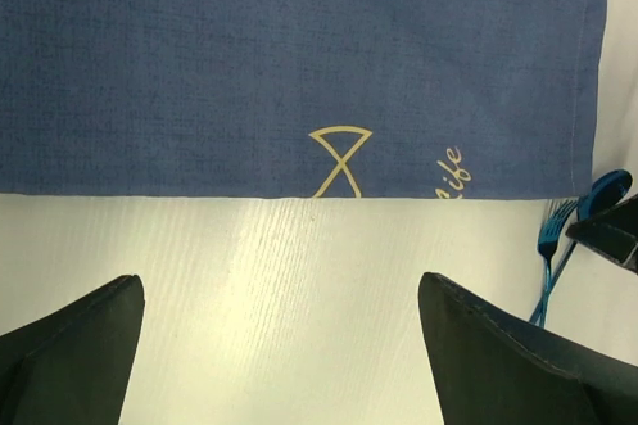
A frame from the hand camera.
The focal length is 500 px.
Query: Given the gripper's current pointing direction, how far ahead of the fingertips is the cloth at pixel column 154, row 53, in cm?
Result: 18.8 cm
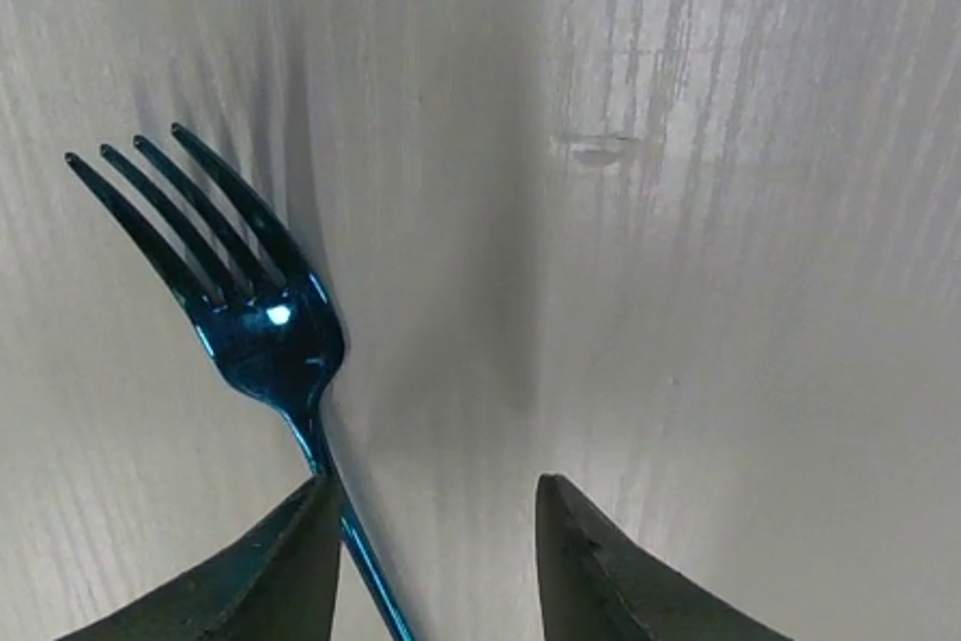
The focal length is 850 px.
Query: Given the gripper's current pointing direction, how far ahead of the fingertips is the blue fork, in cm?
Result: 1.9 cm
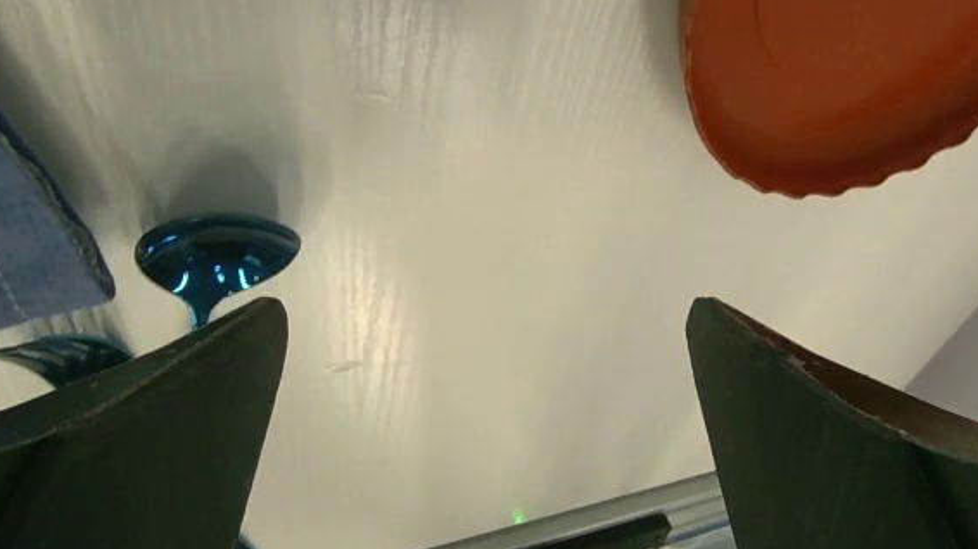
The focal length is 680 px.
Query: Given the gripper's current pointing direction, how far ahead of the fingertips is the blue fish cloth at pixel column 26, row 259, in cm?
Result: 1.4 cm
